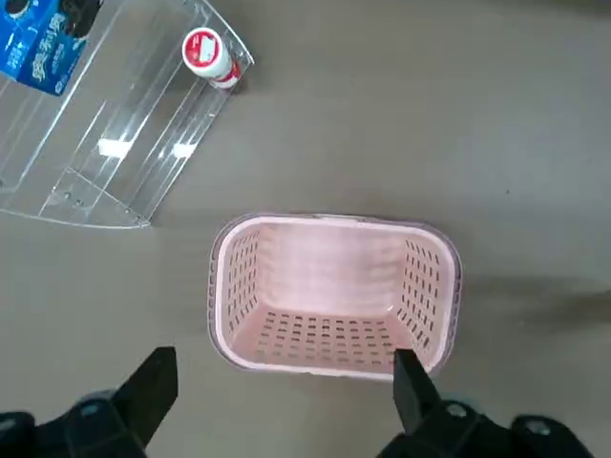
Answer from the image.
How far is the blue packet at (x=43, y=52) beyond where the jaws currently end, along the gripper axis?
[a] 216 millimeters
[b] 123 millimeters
[a]
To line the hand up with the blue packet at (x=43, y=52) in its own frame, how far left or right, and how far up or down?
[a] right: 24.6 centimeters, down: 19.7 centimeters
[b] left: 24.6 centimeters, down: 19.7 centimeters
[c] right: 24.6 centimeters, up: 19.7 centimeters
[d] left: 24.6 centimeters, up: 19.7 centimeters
[d]
